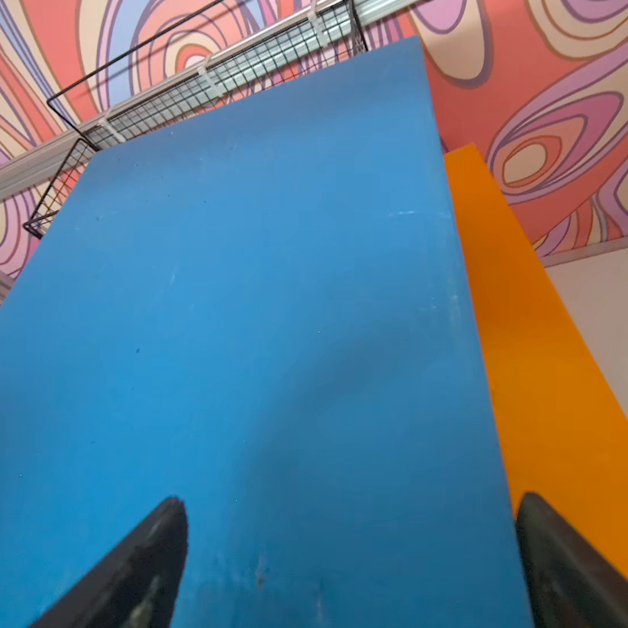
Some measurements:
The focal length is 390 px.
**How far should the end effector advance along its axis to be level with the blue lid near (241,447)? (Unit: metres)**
roughly 0.027 m

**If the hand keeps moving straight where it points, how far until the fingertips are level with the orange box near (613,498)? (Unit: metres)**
roughly 0.059 m

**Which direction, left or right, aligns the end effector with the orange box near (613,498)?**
right

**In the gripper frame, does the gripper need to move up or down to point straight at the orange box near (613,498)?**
down

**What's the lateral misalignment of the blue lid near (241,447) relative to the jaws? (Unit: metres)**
left: 0.037 m

